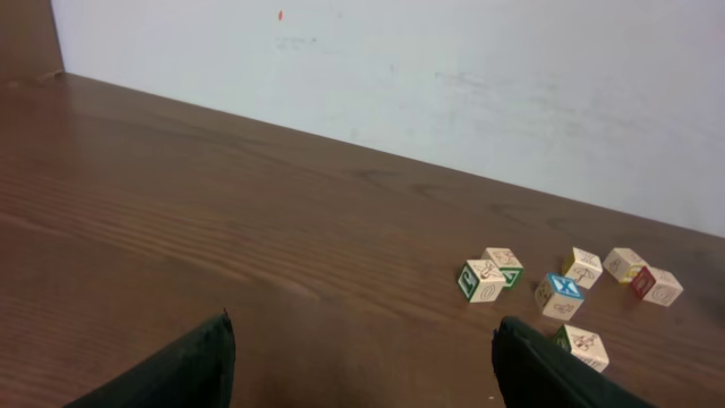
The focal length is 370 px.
Depth of the surface at [77, 156] from the viewer? 0.411 meters
please estimate depth for the surface at [651, 286] 0.411 meters
Out of the surface at [564, 102] and the surface at [406, 322], which one is the farther away? the surface at [564, 102]
Report the depth value at the surface at [401, 144]. 0.605 meters
